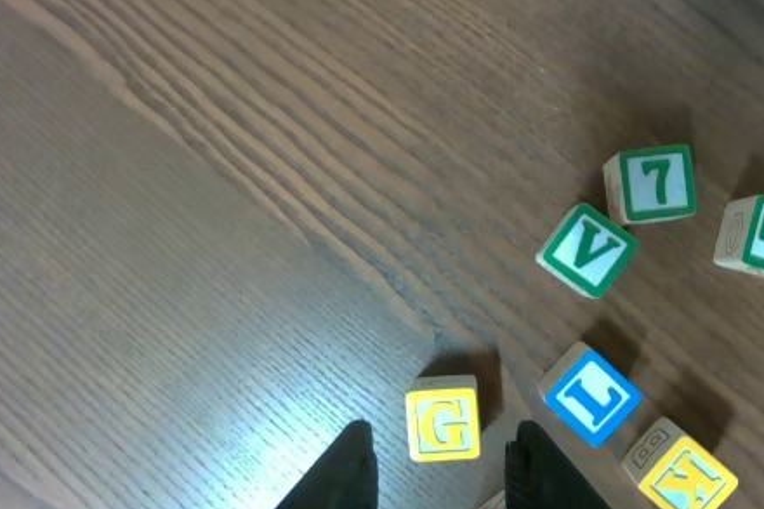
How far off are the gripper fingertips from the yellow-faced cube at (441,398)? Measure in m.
0.148

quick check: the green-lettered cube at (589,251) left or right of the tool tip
right

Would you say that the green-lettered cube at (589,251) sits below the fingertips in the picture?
no

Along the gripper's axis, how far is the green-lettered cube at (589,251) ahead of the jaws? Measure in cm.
14.3

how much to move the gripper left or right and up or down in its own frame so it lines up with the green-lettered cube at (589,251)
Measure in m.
0.065 right and 0.031 down

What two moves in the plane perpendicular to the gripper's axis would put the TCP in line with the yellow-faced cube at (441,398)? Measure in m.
0.003 right and 0.088 down

